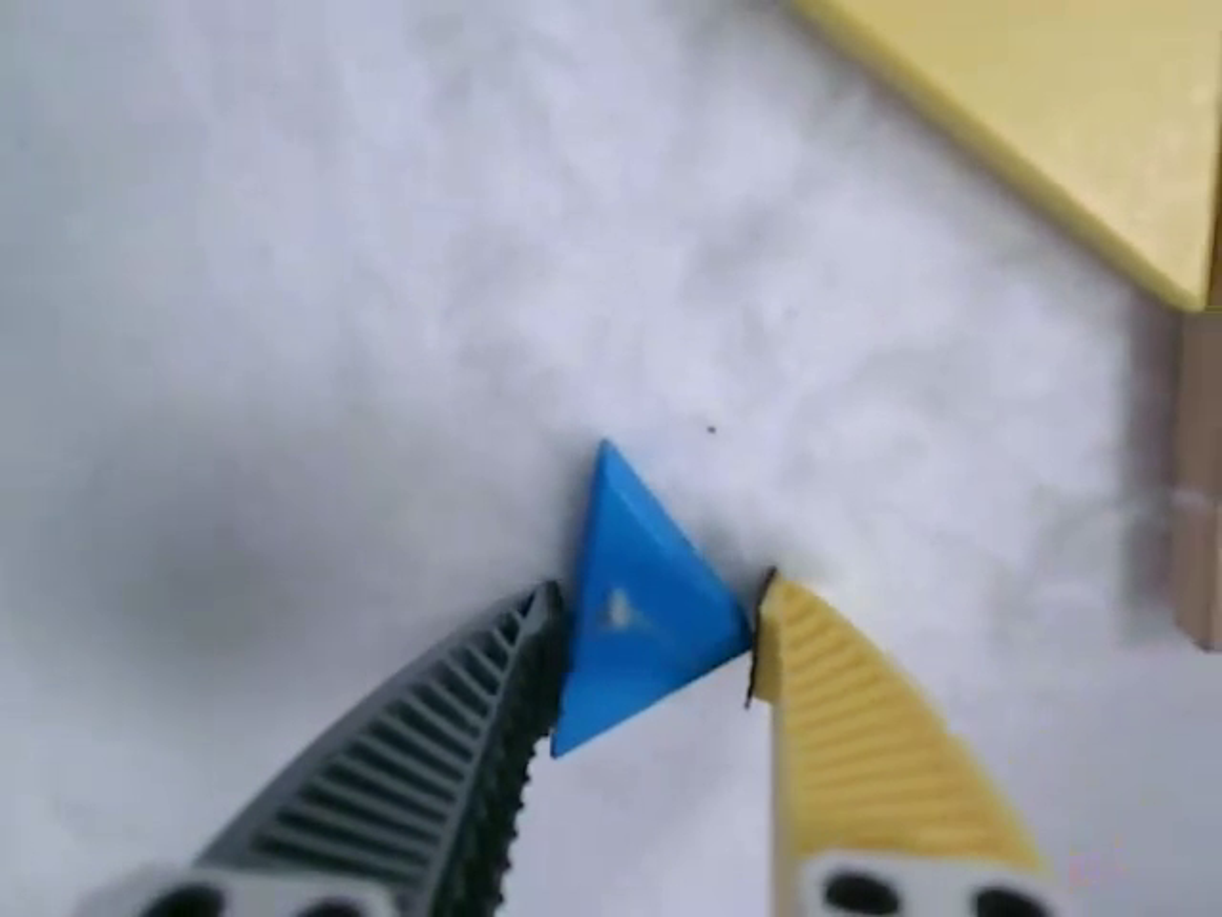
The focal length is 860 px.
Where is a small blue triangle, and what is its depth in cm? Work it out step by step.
Pixel: (638, 606)
Edges: (571, 598), (749, 623)
Apparent span = √((749 − 571)² + (623 − 598)²) = 180 px
Actual span ≈ 2.4 cm
Depth = focal length × actual span ÷ apparent span = 860 × 2.4 ÷ 180 = 11.5 cm
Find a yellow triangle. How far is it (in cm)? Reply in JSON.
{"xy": [1049, 115], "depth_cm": 8.7}
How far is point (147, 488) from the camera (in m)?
0.114
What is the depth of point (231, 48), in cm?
9.3
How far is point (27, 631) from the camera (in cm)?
12.3
